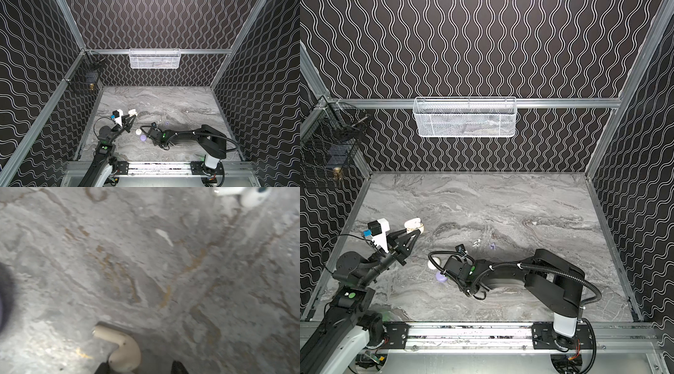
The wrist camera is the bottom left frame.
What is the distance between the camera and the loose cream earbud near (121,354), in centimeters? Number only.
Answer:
9.8
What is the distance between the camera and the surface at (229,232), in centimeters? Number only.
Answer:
11.1
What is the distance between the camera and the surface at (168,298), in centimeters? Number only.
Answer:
10.4
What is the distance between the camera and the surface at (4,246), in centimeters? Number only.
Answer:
9.3
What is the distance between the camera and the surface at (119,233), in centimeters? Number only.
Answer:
10.2
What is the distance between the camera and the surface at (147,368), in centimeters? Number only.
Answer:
10.0
